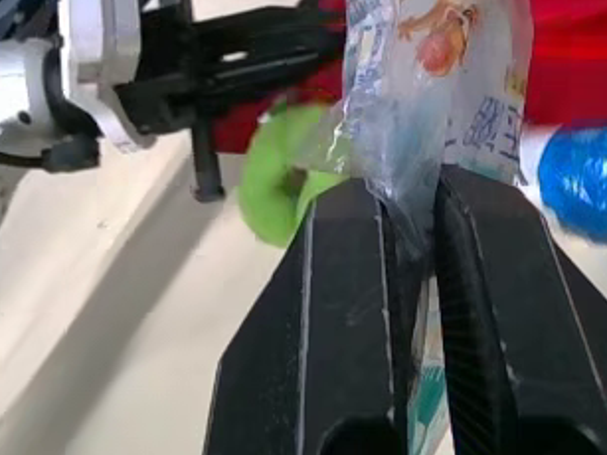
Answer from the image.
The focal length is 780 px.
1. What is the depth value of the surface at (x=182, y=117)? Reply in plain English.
327mm from the camera.
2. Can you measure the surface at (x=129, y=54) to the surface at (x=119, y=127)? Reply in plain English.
Somewhere around 39mm.
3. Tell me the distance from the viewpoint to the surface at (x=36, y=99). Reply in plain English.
About 316mm from the camera.
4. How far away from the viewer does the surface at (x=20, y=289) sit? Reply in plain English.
About 492mm.
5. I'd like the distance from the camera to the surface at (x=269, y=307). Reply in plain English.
Depth: 71mm.
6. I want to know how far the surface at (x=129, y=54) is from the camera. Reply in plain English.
Depth: 286mm.
